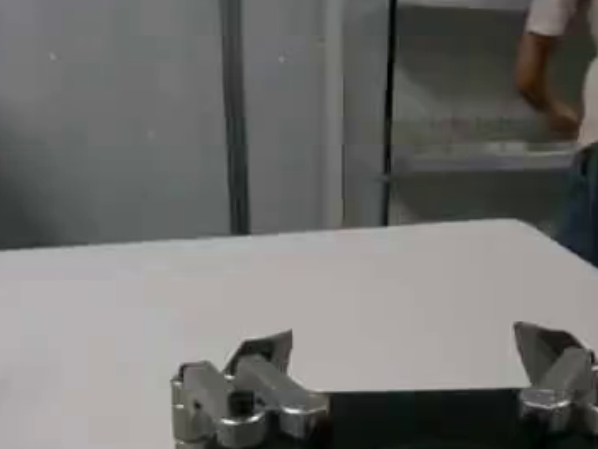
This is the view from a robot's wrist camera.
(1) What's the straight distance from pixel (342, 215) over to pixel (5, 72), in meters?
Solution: approx 1.03 m
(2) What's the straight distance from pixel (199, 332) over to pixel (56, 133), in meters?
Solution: approx 1.53 m
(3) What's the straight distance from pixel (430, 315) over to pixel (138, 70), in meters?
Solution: approx 1.53 m
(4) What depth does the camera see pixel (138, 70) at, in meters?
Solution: Pixel (138, 70) sits about 1.76 m away.
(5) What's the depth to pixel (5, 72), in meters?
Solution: Approximately 1.73 m.
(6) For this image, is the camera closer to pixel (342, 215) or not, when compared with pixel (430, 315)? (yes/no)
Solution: No
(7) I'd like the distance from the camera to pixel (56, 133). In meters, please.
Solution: Depth: 1.79 m.
